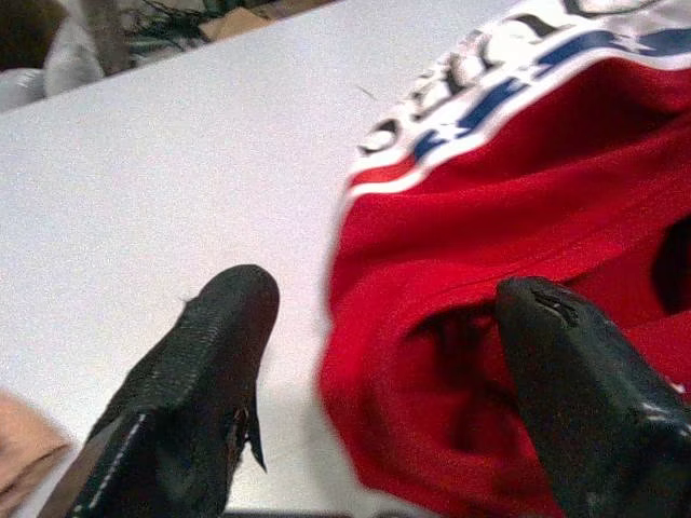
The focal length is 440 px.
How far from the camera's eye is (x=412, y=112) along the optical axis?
18.4 cm

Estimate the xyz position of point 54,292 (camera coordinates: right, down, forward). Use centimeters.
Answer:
(-14.4, 1.4, 21.6)

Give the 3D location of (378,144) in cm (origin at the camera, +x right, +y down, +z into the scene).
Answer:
(1.2, -4.9, 18.4)

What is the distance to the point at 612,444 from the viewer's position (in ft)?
0.201

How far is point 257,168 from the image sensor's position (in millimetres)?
266

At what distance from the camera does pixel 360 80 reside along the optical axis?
0.335 metres

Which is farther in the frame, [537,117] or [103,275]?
[103,275]

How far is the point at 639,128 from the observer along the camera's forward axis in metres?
0.122

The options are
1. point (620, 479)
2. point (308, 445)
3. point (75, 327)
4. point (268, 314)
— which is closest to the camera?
point (620, 479)

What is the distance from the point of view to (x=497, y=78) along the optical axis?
0.516 feet

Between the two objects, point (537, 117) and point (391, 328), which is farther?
point (537, 117)

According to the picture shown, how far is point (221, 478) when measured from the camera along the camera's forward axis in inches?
2.77

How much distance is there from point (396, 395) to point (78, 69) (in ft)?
3.885

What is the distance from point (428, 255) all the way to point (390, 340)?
46mm

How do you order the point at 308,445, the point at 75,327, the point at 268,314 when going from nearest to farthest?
the point at 268,314 < the point at 308,445 < the point at 75,327

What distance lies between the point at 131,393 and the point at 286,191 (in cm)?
18.8

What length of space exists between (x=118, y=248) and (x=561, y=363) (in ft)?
0.741

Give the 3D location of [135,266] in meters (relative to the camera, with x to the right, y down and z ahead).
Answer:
(-0.106, 0.001, 0.219)

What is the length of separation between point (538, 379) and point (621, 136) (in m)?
0.086

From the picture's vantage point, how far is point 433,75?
0.195 metres

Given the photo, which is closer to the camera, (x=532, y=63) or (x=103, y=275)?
(x=532, y=63)

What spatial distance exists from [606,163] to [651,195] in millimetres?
14

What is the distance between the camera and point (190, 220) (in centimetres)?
23.9
